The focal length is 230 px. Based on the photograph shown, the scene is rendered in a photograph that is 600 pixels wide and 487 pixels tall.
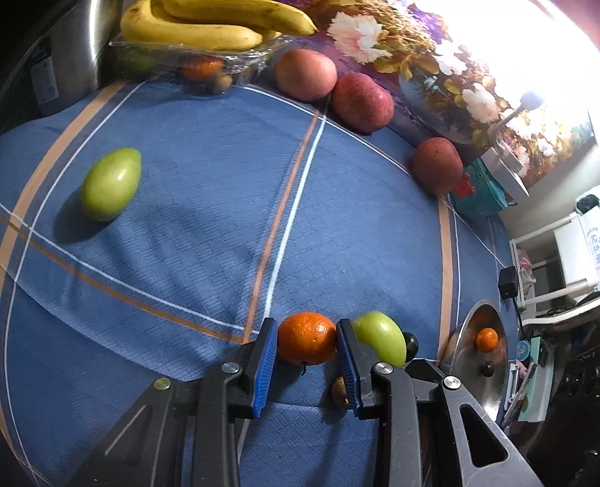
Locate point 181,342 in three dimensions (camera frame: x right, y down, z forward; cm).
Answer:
(-7.3, 4.7, 11.8)

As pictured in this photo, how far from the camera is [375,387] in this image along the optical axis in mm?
71

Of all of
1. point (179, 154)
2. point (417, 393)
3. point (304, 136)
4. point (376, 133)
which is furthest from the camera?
point (376, 133)

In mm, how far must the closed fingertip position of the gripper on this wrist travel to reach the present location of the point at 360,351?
47

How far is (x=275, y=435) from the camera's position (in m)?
0.12

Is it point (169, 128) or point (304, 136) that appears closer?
point (169, 128)

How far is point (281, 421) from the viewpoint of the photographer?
0.420 feet

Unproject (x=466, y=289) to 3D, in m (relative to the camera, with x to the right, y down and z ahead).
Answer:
(0.230, 0.036, 0.265)

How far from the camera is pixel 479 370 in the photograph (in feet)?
0.82

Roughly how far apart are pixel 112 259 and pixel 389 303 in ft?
0.71

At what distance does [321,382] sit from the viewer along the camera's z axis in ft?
0.49

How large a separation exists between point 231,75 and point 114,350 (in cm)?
24.9

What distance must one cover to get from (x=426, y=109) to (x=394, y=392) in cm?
36.0

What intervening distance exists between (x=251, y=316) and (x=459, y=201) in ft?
1.18

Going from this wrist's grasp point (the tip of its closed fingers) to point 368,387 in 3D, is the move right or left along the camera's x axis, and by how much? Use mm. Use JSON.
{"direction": "right", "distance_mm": 23}

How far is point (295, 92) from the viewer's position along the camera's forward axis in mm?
203

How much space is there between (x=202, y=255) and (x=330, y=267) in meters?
0.09

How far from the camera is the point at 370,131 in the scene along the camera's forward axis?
0.781 feet

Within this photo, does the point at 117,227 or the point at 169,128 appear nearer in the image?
the point at 117,227

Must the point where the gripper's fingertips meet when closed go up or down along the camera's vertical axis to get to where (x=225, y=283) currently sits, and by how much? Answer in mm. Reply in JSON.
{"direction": "up", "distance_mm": 23}

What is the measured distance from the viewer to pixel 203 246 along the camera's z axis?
13.9cm

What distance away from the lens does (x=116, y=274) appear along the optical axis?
109 millimetres

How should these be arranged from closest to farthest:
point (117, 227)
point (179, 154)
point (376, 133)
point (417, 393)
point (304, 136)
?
point (417, 393) → point (117, 227) → point (179, 154) → point (304, 136) → point (376, 133)

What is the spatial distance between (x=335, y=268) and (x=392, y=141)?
0.23 meters

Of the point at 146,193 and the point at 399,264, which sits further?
the point at 399,264

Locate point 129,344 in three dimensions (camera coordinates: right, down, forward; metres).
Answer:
(-0.104, 0.048, 0.102)

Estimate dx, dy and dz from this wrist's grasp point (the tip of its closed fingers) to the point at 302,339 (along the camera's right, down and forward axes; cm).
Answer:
(0.0, 0.5, -1.4)
